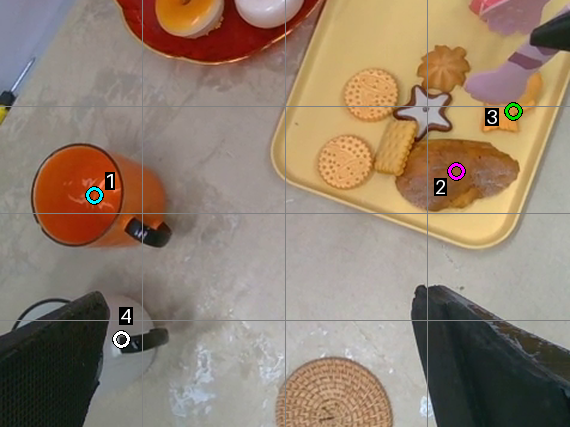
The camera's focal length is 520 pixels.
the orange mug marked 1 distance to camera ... 48.6 centimeters
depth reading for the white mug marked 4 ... 40.6 centimeters
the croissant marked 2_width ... 5.7 centimeters
